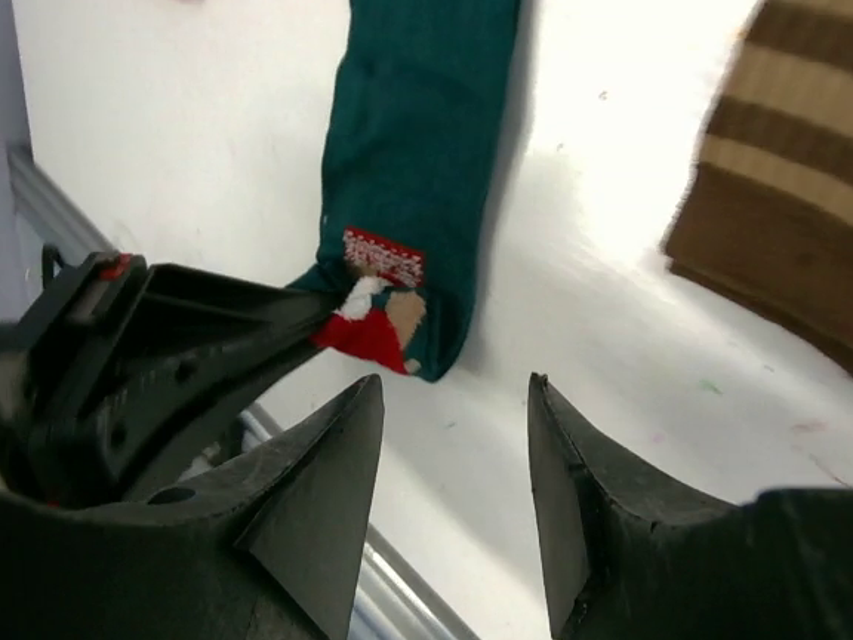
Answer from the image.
(1) Pushing the half-rolled brown-and-cream striped cloth sock at (806, 220) from its right side in the image, would it travel toward the edge or the middle of the photo?
Solution: the middle
(2) Gust hitting the half-rolled brown-and-cream striped cloth sock at (806, 220) on its centre-facing side: would it move left or right in the photo?
Solution: right
